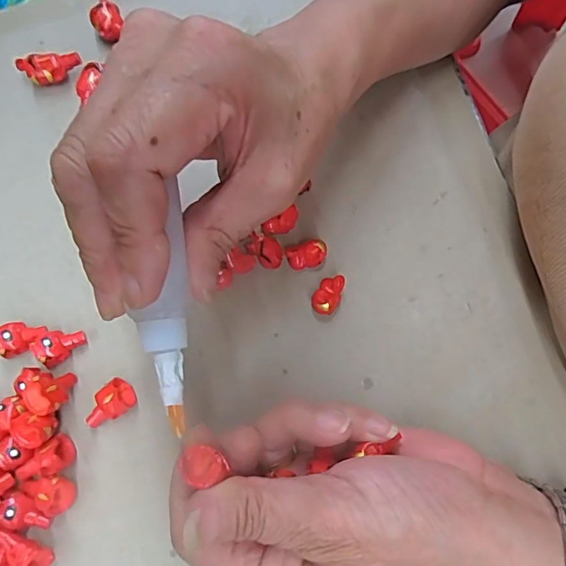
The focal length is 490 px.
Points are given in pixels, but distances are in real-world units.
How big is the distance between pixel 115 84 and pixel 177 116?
0.082 feet

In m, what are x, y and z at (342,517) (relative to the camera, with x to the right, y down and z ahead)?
(0.019, 0.076, 0.147)

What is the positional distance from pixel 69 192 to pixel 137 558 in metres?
0.17

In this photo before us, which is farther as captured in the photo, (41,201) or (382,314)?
(41,201)

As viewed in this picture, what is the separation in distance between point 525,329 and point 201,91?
19.9 centimetres

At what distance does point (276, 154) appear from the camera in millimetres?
174

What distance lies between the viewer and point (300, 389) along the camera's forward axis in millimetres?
240

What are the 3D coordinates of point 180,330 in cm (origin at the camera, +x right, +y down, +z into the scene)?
(-3.6, 1.8, 17.1)

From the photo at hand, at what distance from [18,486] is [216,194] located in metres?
0.17

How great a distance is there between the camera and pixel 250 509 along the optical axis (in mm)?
155

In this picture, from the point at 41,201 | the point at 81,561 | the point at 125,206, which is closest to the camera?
the point at 125,206

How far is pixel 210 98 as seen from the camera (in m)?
0.14

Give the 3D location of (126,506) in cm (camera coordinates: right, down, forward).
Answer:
(-7.5, 10.8, 22.3)

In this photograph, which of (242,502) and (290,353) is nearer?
(242,502)

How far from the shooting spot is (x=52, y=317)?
0.26 metres

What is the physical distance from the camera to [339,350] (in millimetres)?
248

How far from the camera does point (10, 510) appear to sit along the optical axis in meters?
0.22

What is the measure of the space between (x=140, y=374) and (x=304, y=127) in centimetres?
14.3

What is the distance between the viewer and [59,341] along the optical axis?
0.25 metres

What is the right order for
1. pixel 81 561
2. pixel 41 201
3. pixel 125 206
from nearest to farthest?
pixel 125 206 → pixel 81 561 → pixel 41 201

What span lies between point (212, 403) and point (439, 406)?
11.3 centimetres

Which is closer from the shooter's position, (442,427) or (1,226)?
(442,427)

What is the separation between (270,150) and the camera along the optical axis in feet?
0.57
